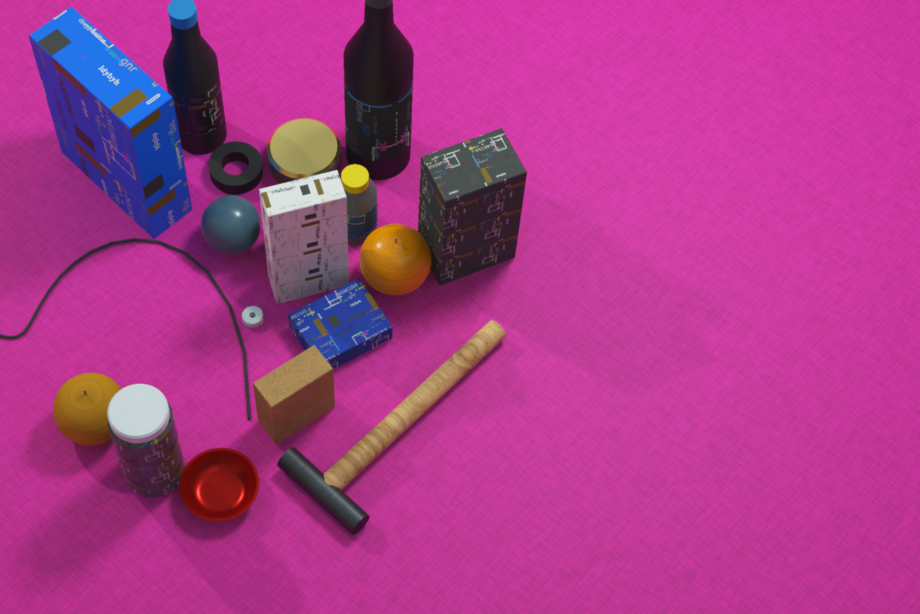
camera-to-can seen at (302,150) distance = 1.95 m
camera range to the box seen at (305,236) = 1.79 m
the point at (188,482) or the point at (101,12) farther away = The point at (101,12)
